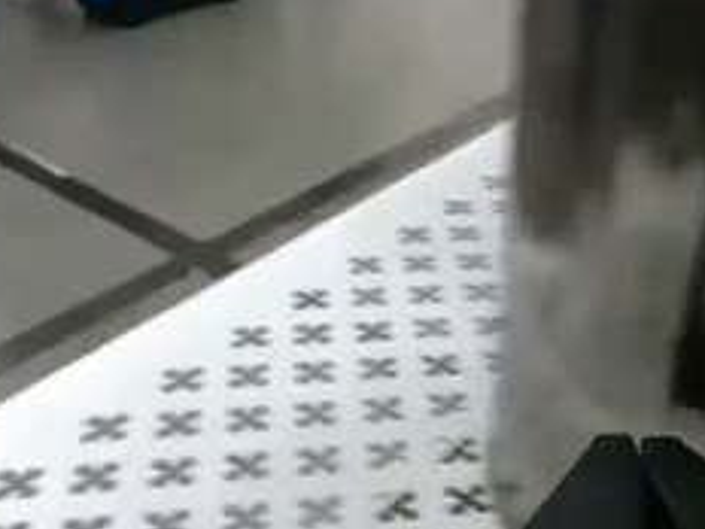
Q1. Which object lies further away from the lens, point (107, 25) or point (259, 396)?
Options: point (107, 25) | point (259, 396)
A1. point (107, 25)

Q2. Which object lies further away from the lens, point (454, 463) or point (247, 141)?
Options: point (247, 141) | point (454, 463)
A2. point (247, 141)

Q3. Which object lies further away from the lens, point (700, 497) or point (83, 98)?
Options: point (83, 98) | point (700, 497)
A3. point (83, 98)

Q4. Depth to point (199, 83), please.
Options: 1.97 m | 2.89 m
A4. 2.89 m

